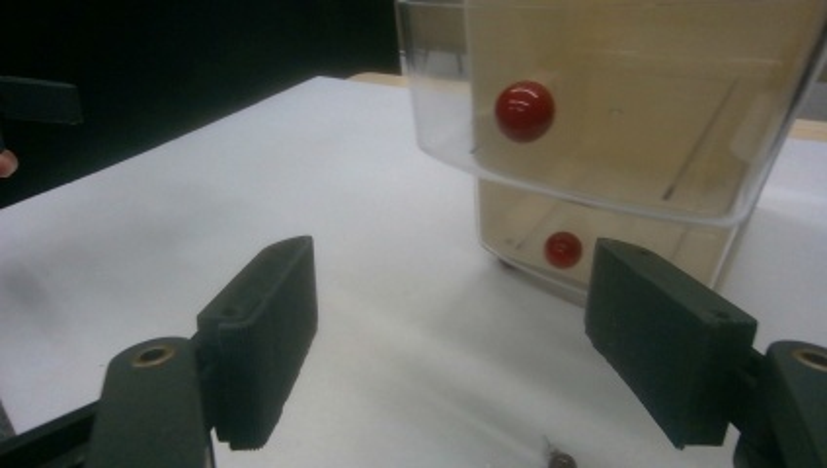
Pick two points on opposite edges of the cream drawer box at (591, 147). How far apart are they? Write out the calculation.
Real size ~ 11.5 cm
Endpoints: (420, 147), (781, 147)
Size in pixels = 781 - 420 = 361 px
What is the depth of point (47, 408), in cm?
22.9
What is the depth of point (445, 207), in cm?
33.9
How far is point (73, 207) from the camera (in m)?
0.413
